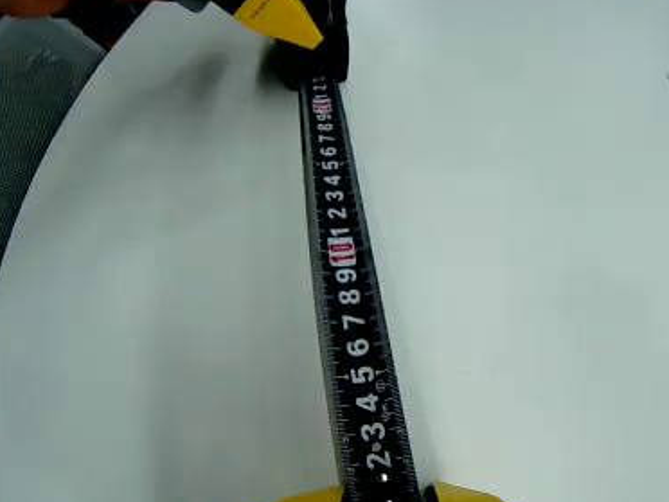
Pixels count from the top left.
depth reading for the spot at (159, 421)	14.1 cm
depth reading for the spot at (581, 351)	12.7 cm
depth reading for the spot at (443, 177)	18.0 cm
depth reading for the spot at (196, 74)	27.4 cm
depth reading for the spot at (504, 191)	17.1 cm
